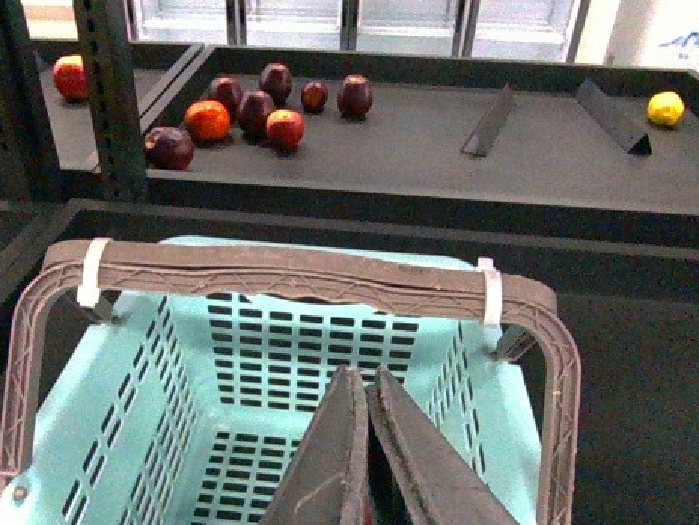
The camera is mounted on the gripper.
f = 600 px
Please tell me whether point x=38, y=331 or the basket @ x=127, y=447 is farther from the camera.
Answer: basket @ x=127, y=447
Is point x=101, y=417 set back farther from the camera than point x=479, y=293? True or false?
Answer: True.
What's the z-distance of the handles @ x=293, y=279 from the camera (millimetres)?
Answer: 294
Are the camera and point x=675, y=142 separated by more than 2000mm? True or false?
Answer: False.
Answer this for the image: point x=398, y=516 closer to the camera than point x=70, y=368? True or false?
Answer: True.
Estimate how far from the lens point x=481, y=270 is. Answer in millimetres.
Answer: 304
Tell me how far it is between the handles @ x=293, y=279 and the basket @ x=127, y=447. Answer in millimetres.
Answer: 219
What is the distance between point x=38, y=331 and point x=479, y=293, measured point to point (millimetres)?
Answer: 223
